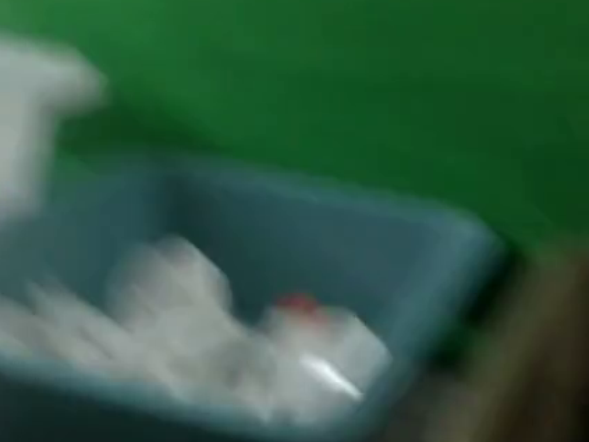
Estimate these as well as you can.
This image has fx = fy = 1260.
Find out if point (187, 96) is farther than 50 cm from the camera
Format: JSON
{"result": true}
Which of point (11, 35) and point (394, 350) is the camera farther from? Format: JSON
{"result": "point (11, 35)"}
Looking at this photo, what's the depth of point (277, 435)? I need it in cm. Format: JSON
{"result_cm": 42.3}
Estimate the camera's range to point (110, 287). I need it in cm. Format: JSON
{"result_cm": 68.9}
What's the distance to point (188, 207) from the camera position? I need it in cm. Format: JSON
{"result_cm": 73.8}
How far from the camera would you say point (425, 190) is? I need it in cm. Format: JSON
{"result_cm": 70.3}
